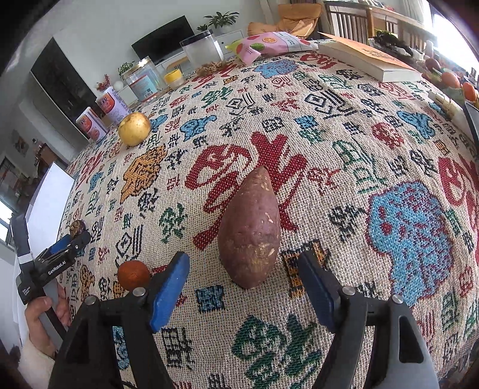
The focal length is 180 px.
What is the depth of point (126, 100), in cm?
209.9
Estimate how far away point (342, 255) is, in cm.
10.8
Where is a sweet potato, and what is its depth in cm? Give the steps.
Location: (250, 227)
Edge pixels: (221, 219), (281, 233)
Apparent span = sqrt((281 - 221)**2 + (233 - 219)**2) = 62 px
Physical span ~ 3.7 cm
Depth = focal length * physical span / apparent span = 180 * 3.7 / 62 = 10.7 cm
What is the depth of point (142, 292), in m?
0.068
